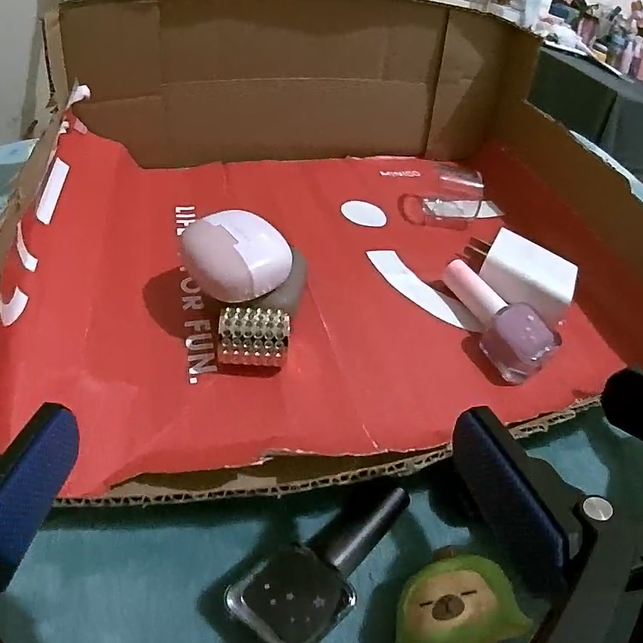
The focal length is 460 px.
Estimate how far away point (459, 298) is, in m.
0.236
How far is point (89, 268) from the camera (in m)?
0.223
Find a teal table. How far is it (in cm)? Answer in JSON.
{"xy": [134, 606], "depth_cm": 12.4}
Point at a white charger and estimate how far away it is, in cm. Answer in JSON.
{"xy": [530, 277], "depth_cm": 22.4}
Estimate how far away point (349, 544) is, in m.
0.135
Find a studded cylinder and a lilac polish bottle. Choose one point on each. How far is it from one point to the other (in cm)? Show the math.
Studded cylinder: pixel (254, 338), depth ≈ 19.3 cm
Lilac polish bottle: pixel (511, 329), depth ≈ 20.1 cm
Offset across the image ≈ 12.6 cm
Depth offset = 20.1 − 19.3 = 0.8 cm
Straight-line distance = √(offset across the image² + depth offset²) = √(12.6² + 0.8²) = 12.6 cm
